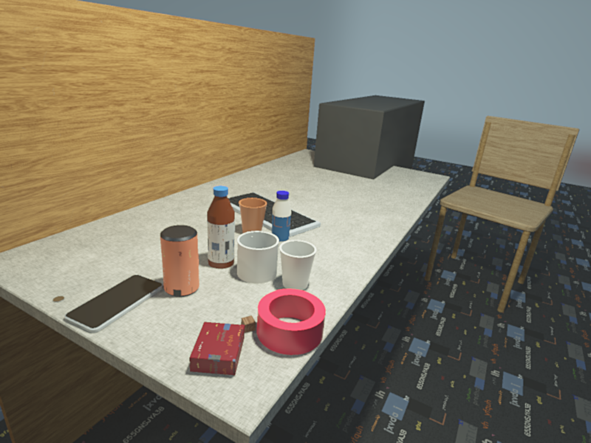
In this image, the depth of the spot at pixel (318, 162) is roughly 63.8 inches.
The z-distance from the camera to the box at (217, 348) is 22.3 inches.
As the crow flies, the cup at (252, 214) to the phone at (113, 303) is 15.0 inches.
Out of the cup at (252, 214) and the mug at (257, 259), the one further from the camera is the cup.
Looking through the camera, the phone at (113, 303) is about 26.8 inches away.
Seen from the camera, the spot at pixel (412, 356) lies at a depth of 60.9 inches.
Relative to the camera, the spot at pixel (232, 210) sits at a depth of 31.4 inches.
